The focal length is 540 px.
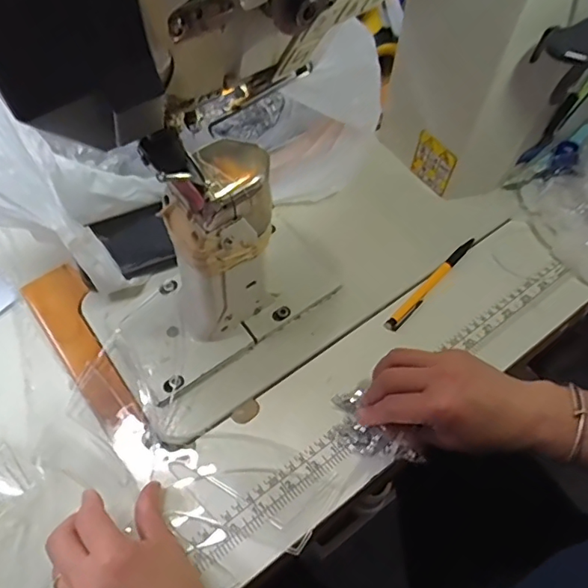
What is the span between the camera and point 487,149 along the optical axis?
55.5 centimetres

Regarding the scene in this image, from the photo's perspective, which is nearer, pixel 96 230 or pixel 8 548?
pixel 8 548

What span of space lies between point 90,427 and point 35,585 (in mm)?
118

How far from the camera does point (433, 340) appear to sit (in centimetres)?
48.1

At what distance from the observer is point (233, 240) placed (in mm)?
376

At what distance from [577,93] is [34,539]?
24.03 inches

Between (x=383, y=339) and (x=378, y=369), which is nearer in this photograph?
(x=378, y=369)

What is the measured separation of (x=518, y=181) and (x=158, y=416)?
0.441 m

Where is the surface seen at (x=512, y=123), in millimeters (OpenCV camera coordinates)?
(213, -167, 525)

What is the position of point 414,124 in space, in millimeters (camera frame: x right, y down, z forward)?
(129, -180, 570)

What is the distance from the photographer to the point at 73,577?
1.070 feet

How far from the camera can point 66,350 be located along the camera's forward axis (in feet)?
1.577

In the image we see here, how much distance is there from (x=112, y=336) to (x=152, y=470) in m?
0.125

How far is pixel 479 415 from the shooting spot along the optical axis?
1.243 feet

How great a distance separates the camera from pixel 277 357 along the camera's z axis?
0.480 m

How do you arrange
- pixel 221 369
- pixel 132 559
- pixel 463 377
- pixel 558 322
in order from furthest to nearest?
pixel 558 322
pixel 221 369
pixel 463 377
pixel 132 559

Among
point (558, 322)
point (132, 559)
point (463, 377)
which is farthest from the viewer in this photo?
point (558, 322)

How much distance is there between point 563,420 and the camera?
38.2 cm

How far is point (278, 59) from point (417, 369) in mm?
235

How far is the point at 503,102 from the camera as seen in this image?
0.506 meters

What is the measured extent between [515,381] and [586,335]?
0.265 meters

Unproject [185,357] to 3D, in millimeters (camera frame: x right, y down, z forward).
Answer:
(-95, 55, 470)

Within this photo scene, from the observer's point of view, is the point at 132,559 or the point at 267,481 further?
the point at 267,481
